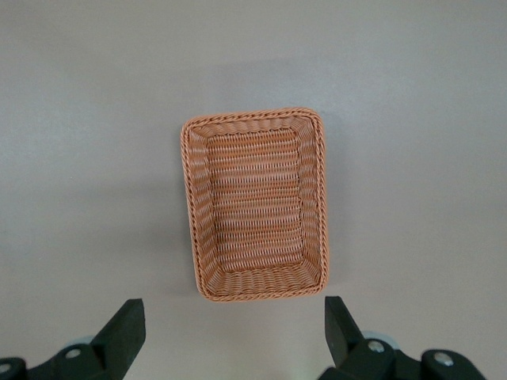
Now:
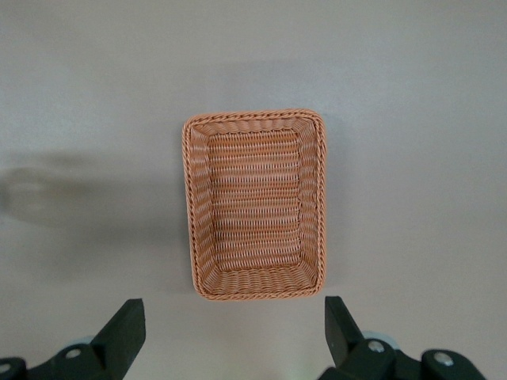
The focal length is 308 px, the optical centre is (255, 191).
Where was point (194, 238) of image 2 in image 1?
[196, 240]
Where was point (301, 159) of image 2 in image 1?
[300, 158]
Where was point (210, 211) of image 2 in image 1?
[211, 213]
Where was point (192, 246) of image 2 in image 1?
[195, 248]
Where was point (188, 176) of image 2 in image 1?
[188, 178]
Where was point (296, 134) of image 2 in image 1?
[295, 133]
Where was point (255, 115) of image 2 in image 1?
[253, 116]
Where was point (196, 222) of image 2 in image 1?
[198, 224]
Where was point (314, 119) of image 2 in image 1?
[312, 117]
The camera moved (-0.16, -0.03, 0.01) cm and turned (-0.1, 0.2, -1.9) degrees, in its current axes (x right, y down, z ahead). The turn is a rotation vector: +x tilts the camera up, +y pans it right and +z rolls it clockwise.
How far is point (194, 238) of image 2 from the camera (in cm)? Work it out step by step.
Same point in image 1: (196, 240)
Lens distortion: small
Without the rotation = (196, 240) rotated by (0.1, -0.2, 1.9) degrees = (193, 237)
Shift in x = 193 - 194 = -1 px, too small to triangulate
Depth by eye ≈ 55.5 cm
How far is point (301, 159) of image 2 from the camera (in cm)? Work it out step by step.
Same point in image 1: (300, 158)
Lens distortion: small
Without the rotation = (300, 158) rotated by (0.1, -0.2, 1.9) degrees = (300, 159)
Shift in x = 300 - 301 = -1 px, too small to triangulate
Depth by eye ≈ 57.7 cm
